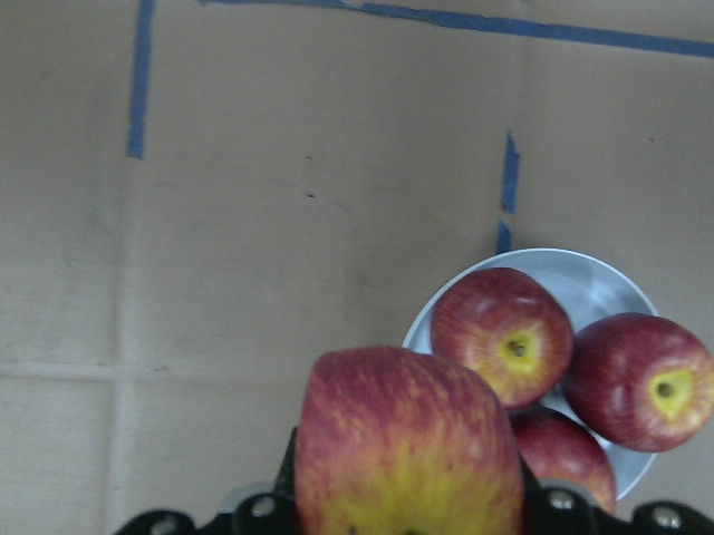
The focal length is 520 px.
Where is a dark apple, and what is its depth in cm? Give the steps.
Pixel: (499, 323)
Edges: (447, 289), (561, 375)
Span in pixels = √((561 − 447)² + (375 − 289)²) = 143 px
Actual span ≈ 7.3 cm
Distance = focal length × actual span ÷ span in pixels = 520 × 7.3 ÷ 143 = 26.5 cm
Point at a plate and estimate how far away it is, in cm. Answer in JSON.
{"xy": [586, 284], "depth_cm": 33.3}
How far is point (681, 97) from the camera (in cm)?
33.5
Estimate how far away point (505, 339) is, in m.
0.262
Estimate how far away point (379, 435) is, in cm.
11.4
